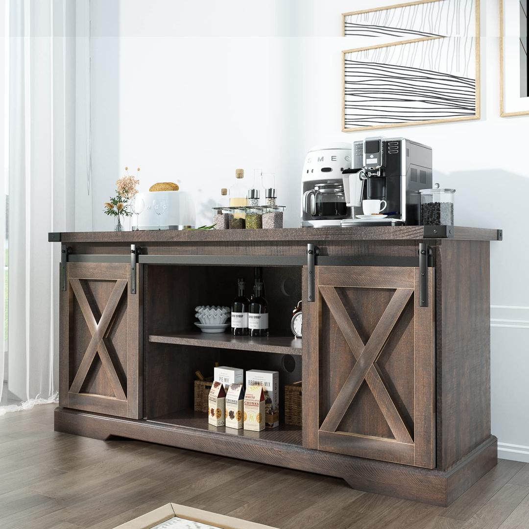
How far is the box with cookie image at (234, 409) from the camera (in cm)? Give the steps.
Endpoints: (235, 383), (233, 428)
Physical span ≈ 19.7 cm
Span in the image = √((235 - 233)² + (428 - 383)²) = 45 px
Focal length ≈ 620 px
Distance = focal length · physical span / span in the image = 620 · 19.7 / 45 = 271.4 cm
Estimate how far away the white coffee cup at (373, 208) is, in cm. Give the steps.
Endpoints: (362, 206), (386, 206)
Physical span ≈ 9.2 cm
Span in the image = 386 - 362 = 24 px
Distance = focal length · physical span / span in the image = 620 · 9.2 / 24 = 237.7 cm
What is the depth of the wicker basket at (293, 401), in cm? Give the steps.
Endpoints: (293, 382), (293, 426)
Physical span ≈ 19.5 cm
Span in the image = 426 - 382 = 44 px
Distance = focal length · physical span / span in the image = 620 · 19.5 / 44 = 274.8 cm
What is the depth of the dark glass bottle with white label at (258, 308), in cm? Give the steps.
Endpoints: (259, 280), (258, 336)
Physical span ≈ 25.1 cm
Span in the image = √((259 - 258)² + (336 - 280)²) = 56 px
Distance = focal length · physical span / span in the image = 620 · 25.1 / 56 = 277.9 cm
